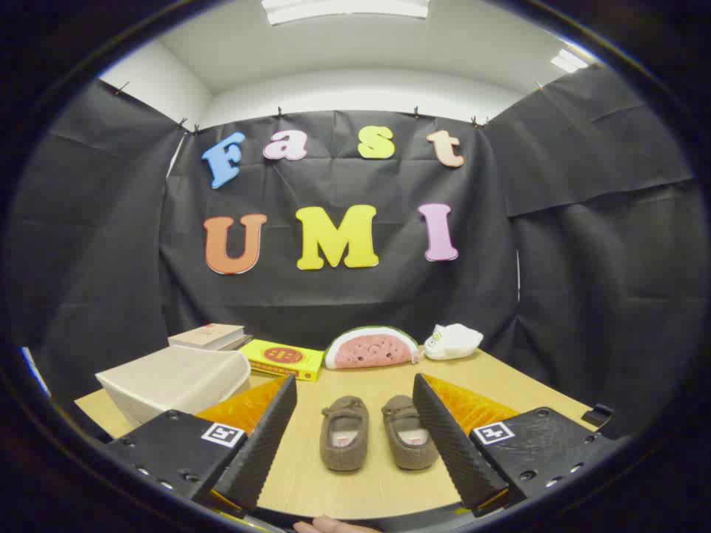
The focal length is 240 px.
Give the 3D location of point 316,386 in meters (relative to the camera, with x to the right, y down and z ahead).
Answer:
(-0.107, 0.370, 0.560)

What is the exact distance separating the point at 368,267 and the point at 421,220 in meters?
0.360

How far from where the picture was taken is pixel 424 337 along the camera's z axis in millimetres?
1020

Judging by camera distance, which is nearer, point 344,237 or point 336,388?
point 336,388

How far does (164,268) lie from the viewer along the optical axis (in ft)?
3.060

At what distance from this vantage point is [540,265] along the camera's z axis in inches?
33.47

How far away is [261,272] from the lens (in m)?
1.024

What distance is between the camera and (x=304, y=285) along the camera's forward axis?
3.372ft

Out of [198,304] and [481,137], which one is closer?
[198,304]

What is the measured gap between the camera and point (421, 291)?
41.08 inches

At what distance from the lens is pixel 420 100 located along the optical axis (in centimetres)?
116.5

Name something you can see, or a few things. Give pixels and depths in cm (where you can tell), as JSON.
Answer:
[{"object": "yellow box", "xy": [281, 358], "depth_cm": 63.9}, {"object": "book", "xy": [207, 336], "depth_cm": 64.6}, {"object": "storage box", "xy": [181, 382]}, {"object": "watermelon-shaped plush", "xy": [372, 348], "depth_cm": 69.0}, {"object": "small white soft toy", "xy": [453, 341], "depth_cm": 68.4}, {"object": "pale wooden table", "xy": [532, 385], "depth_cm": 41.2}]

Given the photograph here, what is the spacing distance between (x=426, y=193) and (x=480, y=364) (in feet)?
2.968

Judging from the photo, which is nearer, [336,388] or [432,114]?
[336,388]

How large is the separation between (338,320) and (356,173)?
799mm

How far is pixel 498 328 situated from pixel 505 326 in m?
0.046

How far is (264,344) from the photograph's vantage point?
0.723 m

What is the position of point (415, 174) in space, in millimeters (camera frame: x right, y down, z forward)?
(297, -535, 1097)
